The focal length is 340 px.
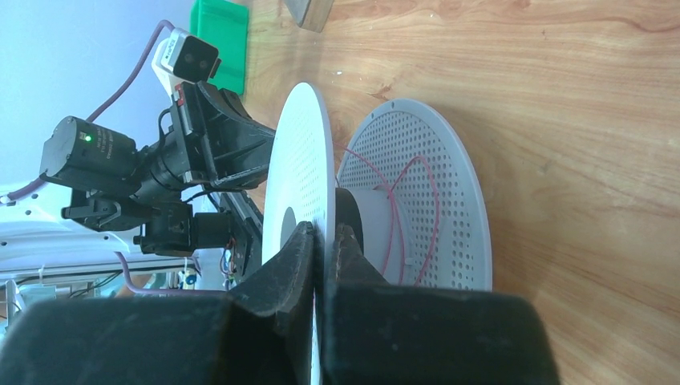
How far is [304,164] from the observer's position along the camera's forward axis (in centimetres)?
17.6

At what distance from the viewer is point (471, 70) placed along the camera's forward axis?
7.64 inches

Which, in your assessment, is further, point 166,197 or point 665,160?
point 166,197

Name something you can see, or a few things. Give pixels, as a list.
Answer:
- thin red cable [437, 204]

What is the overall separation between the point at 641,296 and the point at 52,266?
3.217 ft

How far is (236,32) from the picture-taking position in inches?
22.75

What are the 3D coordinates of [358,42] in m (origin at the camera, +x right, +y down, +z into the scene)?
(0.018, -0.127, 0.294)

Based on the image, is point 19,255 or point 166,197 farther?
point 19,255

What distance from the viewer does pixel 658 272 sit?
0.404ft

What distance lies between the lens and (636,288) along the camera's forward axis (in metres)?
0.13

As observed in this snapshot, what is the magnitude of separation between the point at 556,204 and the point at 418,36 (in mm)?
141

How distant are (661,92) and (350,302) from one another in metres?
0.15

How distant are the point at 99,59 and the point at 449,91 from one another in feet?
2.42

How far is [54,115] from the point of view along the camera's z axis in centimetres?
67.1

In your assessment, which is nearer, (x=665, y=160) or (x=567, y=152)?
(x=665, y=160)

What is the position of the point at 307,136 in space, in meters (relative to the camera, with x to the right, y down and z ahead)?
(-0.014, -0.027, 0.170)

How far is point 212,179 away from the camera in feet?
0.99

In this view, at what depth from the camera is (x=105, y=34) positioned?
0.66 meters
